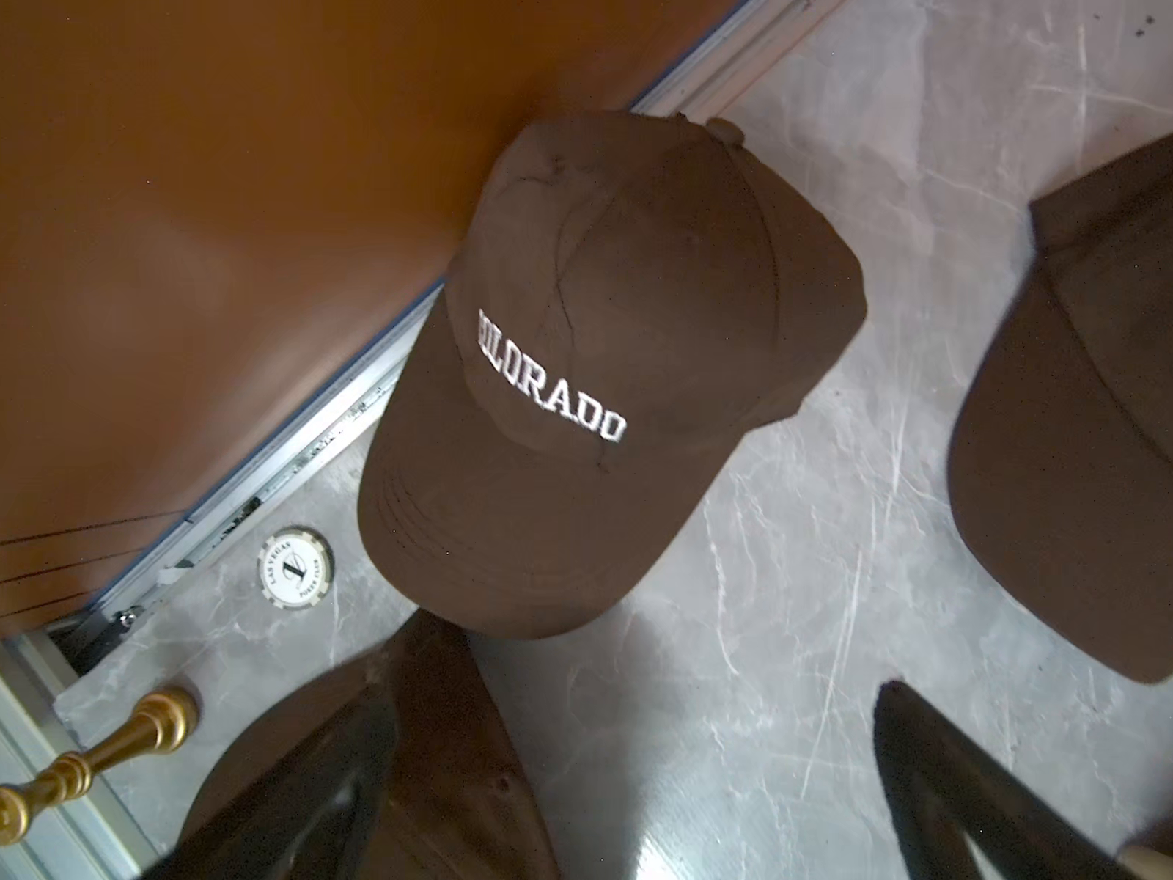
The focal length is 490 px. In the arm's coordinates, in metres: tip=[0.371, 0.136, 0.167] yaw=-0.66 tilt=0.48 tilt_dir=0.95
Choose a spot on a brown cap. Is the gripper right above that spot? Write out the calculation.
Brown cap: at (649, 309)
Going straight down, the gripper lands at: (643, 547)
Offset right in the picture ≈ 0.003 m
Offset up in the picture ≈ 0.089 m
Picture right, in the arm's axes = (cos(yaw), sin(yaw)) = (cos(-0.66), sin(-0.66)) = (0.790, -0.613)
Picture up, in the arm's axes = (-sin(yaw), cos(yaw)) = (0.613, 0.790)
Move = offset right × picture right + offset up × picture up = 0.003 × (0.790, -0.613) + 0.089 × (0.613, 0.790) = (0.057, 0.068) m
Goal = tip + move = (0.371, 0.136) + (0.057, 0.068) = (0.428, 0.204) m
Distance to move = √(0.057² + 0.068²) = 0.089 m
Lined up (within 0.02 m)? 0.089 ≥ 0.02, so no
